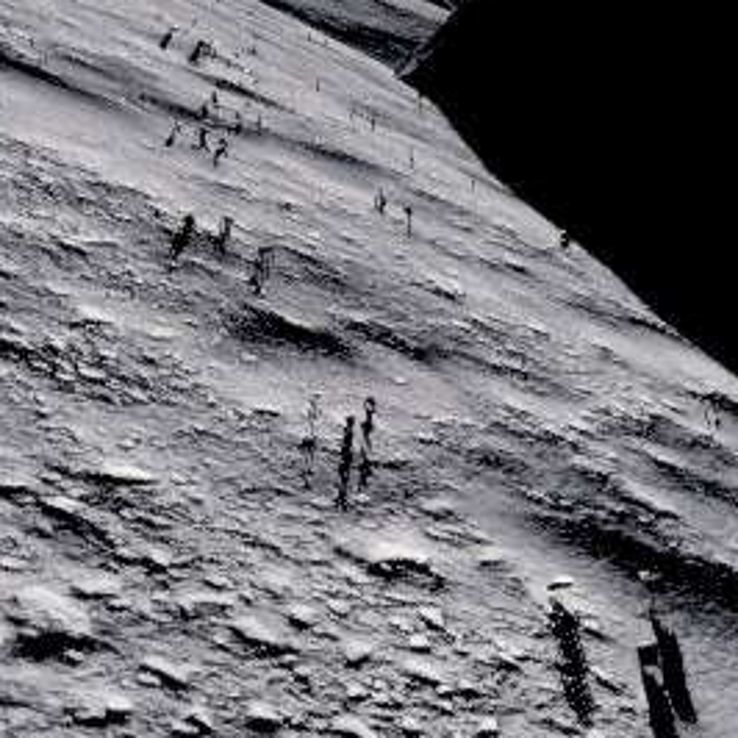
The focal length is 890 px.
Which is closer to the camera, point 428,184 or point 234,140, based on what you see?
point 234,140

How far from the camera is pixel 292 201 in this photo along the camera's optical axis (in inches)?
166

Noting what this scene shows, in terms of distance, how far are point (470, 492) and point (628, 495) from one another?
2.11ft

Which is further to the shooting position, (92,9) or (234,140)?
(92,9)

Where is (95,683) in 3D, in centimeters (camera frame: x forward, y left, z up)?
(119, 38, -44)

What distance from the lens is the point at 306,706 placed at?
50.9 inches

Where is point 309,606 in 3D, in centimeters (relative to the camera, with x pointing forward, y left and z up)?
(154, 11, -43)

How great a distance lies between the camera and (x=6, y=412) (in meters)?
1.81

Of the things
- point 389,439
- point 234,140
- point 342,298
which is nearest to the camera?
point 389,439

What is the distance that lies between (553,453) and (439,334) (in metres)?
0.78

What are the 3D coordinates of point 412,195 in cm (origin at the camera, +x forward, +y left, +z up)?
(549, -27, 94)

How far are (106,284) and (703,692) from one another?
6.12 ft

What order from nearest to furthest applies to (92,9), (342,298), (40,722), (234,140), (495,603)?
(40,722), (495,603), (342,298), (234,140), (92,9)

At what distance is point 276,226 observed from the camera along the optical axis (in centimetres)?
374

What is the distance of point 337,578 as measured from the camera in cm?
166

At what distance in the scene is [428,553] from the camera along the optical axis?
6.16ft

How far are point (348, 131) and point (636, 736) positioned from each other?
18.7 ft

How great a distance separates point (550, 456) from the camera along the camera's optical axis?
265 centimetres

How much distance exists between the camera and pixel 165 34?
24.1 ft

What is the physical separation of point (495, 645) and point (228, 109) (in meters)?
4.70

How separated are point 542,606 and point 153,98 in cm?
423

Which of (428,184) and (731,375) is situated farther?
(428,184)

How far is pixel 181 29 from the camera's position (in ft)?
26.6
